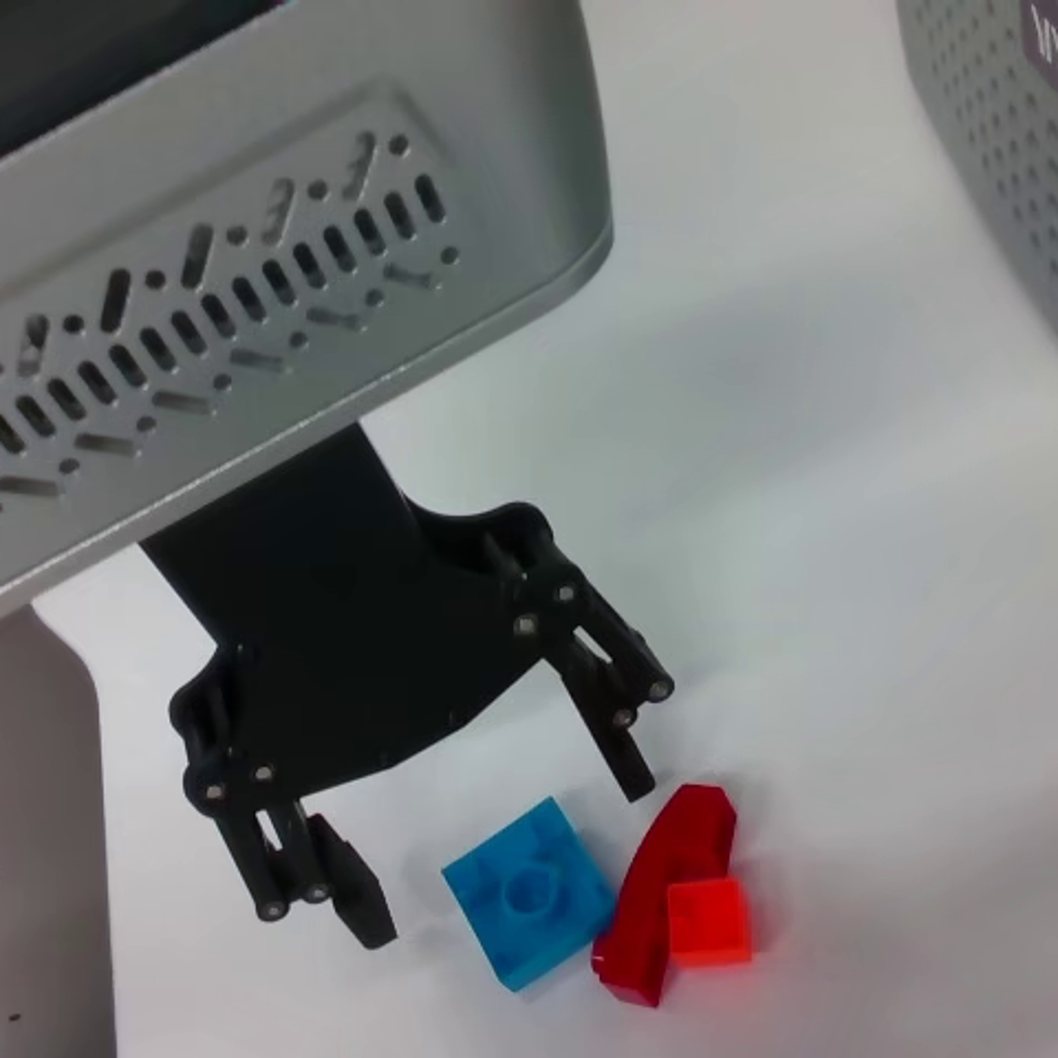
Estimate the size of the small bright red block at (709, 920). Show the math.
Actual size ≈ 1.7 cm
Edges: (705, 880), (714, 966)
Apparent size = √((714 - 705)² + (966 - 880)²) = 86 px
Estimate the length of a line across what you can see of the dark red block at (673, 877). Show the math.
Actual size ≈ 4.9 cm
Edges: (614, 990), (720, 789)
Apparent size = √((720 - 614)² + (990 - 789)²) = 227 px
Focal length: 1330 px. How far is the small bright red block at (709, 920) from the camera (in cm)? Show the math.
Distance = focal length × actual size / apparent size = 1330 × 1.7 / 86 = 26.3 cm
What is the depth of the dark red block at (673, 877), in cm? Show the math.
Distance = focal length × actual size / apparent size = 1330 × 4.9 / 227 = 28.7 cm
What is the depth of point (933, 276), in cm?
37.0
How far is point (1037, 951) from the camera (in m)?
0.270
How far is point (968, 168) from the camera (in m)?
0.357
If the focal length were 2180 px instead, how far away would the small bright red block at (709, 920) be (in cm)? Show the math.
Distance = focal length × actual size / apparent size = 2180 × 1.7 / 86 = 43.1 cm
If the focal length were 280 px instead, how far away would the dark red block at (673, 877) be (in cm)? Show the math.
Distance = focal length × actual size / apparent size = 280 × 4.9 / 227 = 6.0 cm
